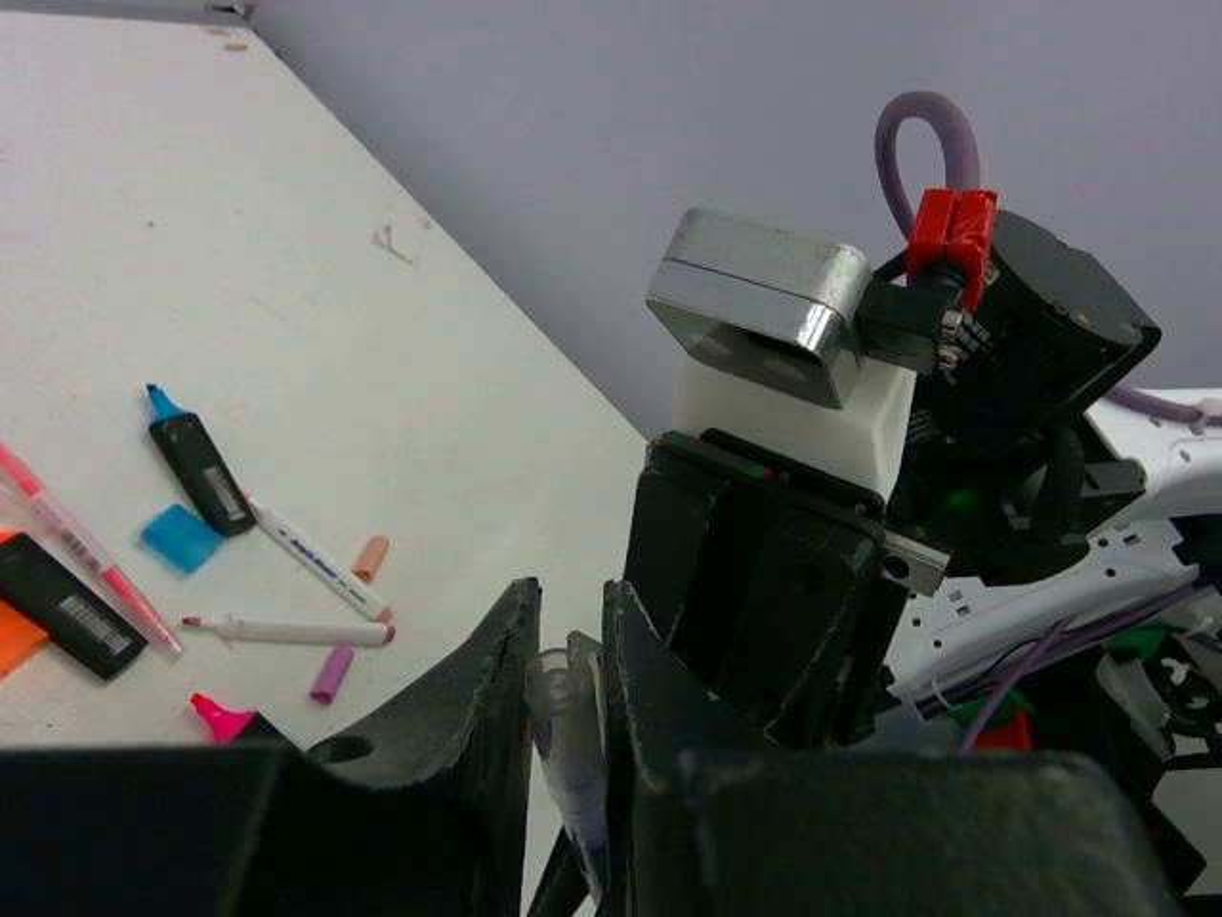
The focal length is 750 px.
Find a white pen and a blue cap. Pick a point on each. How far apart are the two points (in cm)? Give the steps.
White pen: at (235, 629), depth ≈ 37.4 cm
Blue cap: at (180, 535), depth ≈ 37.7 cm
Difference across the image ≈ 5.6 cm
Depth difference = 37.7 − 37.4 = 0.3 cm
Straight-line distance = √(difference across the image² + depth difference²) = √(5.6² + 0.3²) = 5.6 cm
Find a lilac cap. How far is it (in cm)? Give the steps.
Position in the image: (337, 663)
Edges: (318, 702), (346, 646)
Apparent size = √((346 − 318)² + (702 − 646)²) = 63 px
Actual size ≈ 3.3 cm
Depth = focal length × actual size / apparent size = 750 × 3.3 / 63 = 39.3 cm
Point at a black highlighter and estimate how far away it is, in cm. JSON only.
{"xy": [184, 444], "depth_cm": 40.4}
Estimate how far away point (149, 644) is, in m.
0.349
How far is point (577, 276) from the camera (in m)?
0.779
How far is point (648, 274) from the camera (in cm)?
75.5
